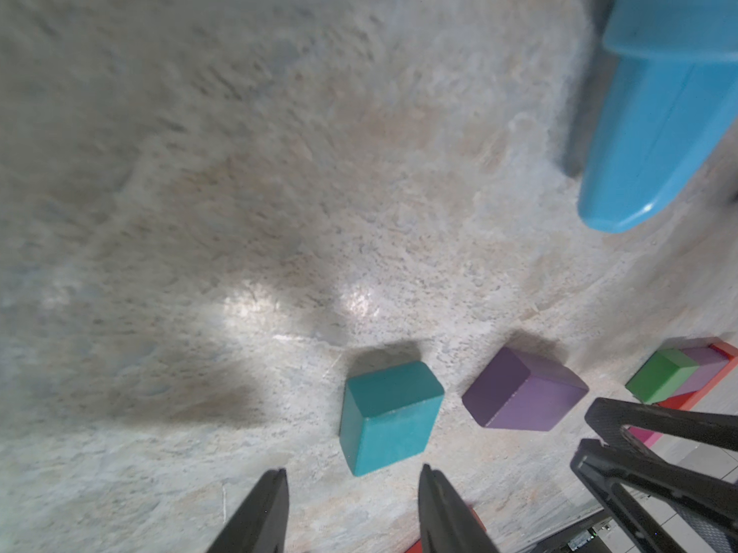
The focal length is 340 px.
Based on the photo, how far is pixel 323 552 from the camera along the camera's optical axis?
0.546 ft

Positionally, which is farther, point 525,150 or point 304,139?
point 525,150

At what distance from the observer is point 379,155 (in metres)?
0.072

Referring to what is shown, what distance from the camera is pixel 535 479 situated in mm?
261

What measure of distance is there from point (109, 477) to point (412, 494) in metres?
0.143

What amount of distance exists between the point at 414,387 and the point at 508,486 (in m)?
0.198

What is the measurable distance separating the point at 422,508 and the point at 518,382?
63 mm

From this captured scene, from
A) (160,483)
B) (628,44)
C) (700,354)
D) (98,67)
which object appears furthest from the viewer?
(700,354)

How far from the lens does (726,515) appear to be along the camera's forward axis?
0.405 feet

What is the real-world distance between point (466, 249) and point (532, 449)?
0.604 feet

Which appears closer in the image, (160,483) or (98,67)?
(98,67)

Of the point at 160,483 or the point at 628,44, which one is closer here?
the point at 628,44

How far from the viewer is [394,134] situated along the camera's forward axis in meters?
0.071

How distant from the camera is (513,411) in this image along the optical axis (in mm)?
135

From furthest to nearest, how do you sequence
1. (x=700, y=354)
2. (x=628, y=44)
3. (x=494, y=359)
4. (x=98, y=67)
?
1. (x=700, y=354)
2. (x=494, y=359)
3. (x=628, y=44)
4. (x=98, y=67)

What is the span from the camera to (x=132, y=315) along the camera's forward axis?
0.217 feet

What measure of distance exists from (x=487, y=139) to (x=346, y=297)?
0.049 metres

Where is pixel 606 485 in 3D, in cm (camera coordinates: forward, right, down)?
(15.3, 10.8, 9.0)

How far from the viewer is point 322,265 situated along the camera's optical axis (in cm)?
7.9

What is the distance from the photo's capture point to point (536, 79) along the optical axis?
0.079 m

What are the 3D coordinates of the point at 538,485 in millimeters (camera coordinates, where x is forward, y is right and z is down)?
(277, 140, 163)

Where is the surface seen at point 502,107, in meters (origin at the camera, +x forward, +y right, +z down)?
(0.079, 0.030, -0.036)

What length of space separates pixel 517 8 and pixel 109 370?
0.359 ft
